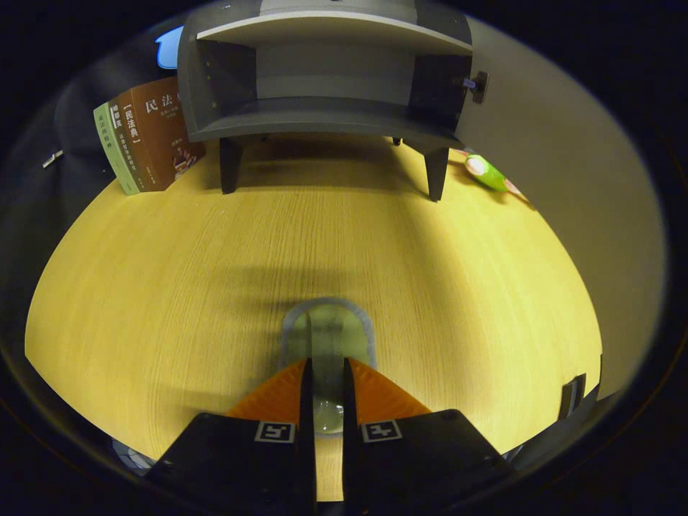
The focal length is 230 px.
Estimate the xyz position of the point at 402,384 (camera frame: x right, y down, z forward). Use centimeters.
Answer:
(5.1, 12.1, 16.7)

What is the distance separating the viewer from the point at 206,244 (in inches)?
9.68

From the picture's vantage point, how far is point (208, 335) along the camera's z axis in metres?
0.178

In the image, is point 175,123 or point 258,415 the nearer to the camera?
point 258,415

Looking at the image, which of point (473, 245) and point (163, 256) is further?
point (473, 245)

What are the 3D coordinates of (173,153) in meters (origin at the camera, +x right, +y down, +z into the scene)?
(-0.310, -0.231, 0.309)

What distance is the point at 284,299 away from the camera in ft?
0.693

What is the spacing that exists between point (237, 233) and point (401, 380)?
251 mm

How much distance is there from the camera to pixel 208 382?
149mm

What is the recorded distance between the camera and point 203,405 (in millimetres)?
134

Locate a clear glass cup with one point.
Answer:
(327, 336)

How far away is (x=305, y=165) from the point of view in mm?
377

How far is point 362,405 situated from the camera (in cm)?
8.9

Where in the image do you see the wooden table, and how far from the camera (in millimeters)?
(150, 287), 199 millimeters

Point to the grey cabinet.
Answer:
(322, 78)

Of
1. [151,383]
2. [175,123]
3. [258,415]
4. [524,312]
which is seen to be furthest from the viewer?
[175,123]

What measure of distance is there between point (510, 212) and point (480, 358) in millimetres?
331

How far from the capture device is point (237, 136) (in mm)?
268

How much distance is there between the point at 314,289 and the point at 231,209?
0.589 ft

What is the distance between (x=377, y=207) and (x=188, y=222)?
10.28 inches
